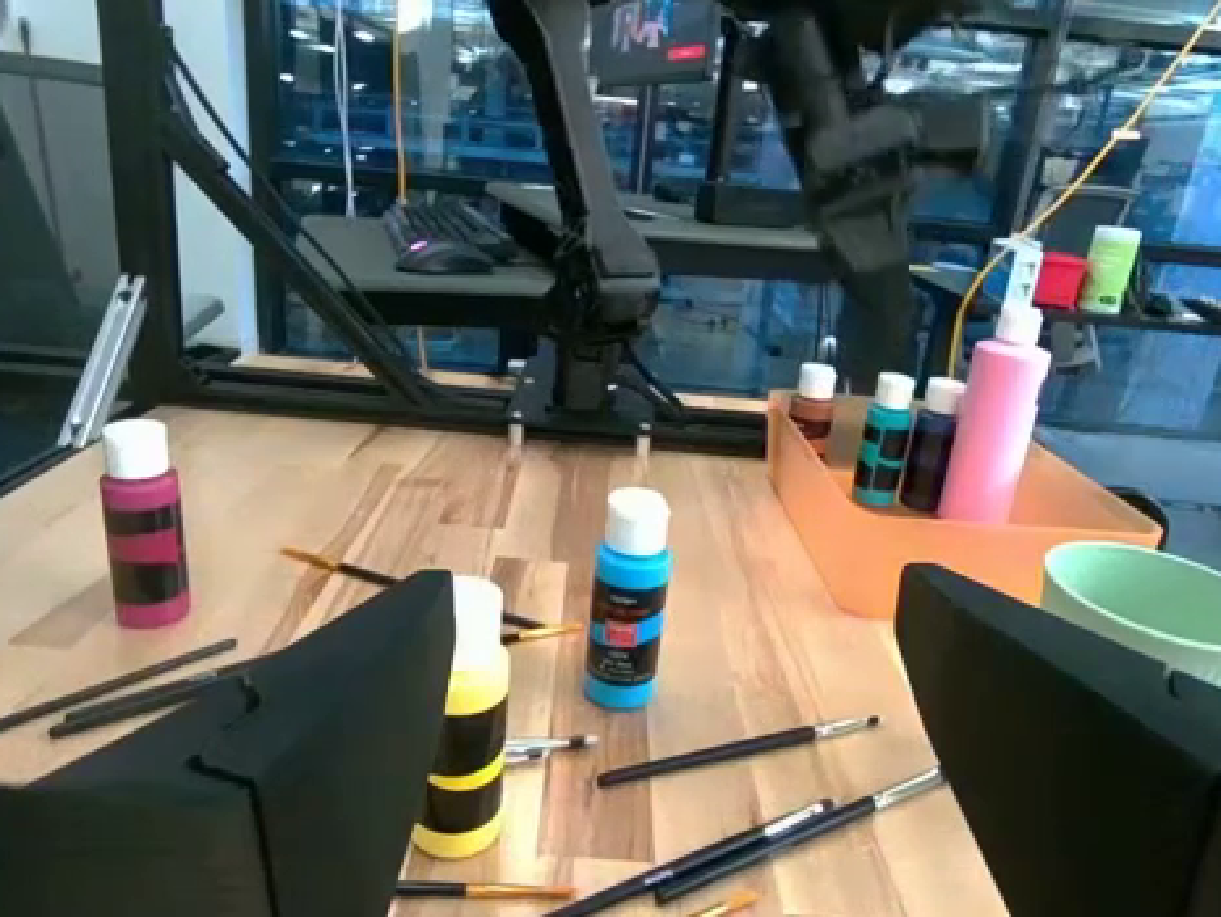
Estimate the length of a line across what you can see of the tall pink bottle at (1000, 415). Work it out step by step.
Physical size ≈ 4.6 cm
Endpoints: (963, 407), (1032, 422)
Size in the image = √((1032 − 963)² + (422 − 407)²) = 71 px
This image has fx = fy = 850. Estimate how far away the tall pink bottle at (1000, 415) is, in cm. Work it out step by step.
Distance from the camera = focal length × physical size / size in the image = 850 × 4.6 / 71 = 55.1 cm
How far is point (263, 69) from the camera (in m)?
3.09
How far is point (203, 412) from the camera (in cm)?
72.0
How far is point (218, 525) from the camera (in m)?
0.53
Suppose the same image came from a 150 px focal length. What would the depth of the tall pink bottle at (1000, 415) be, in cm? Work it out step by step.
Distance from the camera = focal length × physical size / size in the image = 150 × 4.6 / 71 = 9.7 cm
